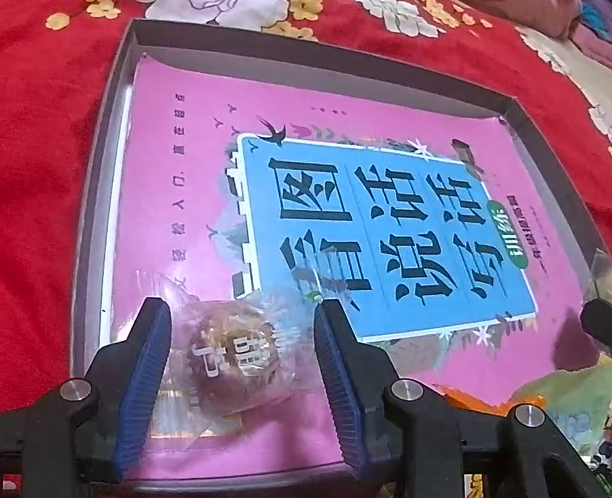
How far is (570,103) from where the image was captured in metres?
0.42

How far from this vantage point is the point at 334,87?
26.2 cm

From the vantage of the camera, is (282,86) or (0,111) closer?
(0,111)

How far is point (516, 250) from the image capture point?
245 millimetres

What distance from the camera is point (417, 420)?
2.87 inches

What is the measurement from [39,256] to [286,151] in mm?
135

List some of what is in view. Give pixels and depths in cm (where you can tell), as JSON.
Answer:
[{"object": "clear-wrapped brown pastry", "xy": [235, 362]}, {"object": "shallow grey tray", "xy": [119, 117], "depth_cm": 18.0}]

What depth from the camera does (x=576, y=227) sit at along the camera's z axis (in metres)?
0.26

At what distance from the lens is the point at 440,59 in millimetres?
336

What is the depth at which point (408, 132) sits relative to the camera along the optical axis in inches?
10.59

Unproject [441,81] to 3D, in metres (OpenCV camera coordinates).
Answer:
(0.105, -0.121, 0.285)

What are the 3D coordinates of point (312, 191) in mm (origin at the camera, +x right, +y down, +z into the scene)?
(3, -29, 210)

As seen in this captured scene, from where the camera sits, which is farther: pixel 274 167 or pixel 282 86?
pixel 282 86

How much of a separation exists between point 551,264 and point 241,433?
22.7cm

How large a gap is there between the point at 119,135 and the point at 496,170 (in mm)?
253

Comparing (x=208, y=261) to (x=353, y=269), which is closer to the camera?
(x=208, y=261)

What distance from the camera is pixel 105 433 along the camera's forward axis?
0.07 m

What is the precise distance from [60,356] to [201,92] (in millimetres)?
160
